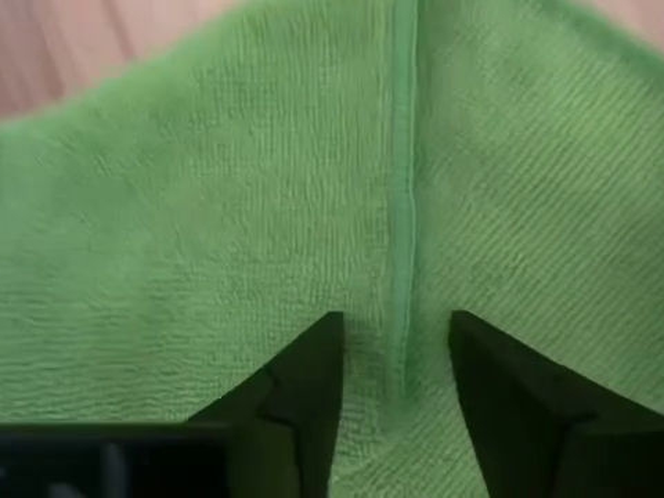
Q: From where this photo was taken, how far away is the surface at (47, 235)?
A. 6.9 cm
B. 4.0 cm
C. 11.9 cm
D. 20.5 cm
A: C
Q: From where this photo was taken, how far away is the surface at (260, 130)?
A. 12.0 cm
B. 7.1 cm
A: A
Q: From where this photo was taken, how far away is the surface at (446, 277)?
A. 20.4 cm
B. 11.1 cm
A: B
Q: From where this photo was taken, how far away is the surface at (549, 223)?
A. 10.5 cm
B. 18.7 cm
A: A
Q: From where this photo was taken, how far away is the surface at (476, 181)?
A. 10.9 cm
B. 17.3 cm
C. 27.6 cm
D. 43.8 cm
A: A
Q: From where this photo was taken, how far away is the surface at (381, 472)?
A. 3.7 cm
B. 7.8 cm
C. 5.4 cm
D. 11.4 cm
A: D
